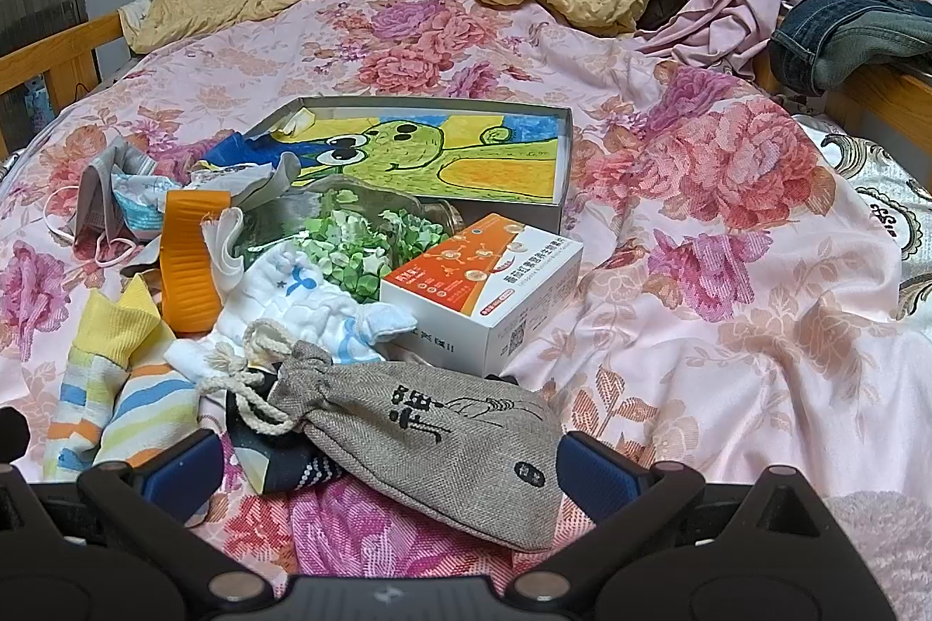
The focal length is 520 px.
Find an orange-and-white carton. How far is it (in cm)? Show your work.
Position in the image: (490, 285)
Edges: (398, 268), (548, 316)
Span in the image = √((548 - 398)² + (316 - 268)²) = 157 px
Real span ≈ 9.6 cm
Distance = focal length × real span / span in the image = 520 × 9.6 / 157 = 31.8 cm
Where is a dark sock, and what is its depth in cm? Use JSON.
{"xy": [279, 464], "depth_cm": 23.0}
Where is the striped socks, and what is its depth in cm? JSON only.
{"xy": [118, 404], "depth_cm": 25.2}
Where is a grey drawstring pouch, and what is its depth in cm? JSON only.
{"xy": [441, 440], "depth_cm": 20.5}
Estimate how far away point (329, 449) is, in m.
0.221
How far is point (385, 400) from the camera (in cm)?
21.5
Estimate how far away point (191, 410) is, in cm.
24.7
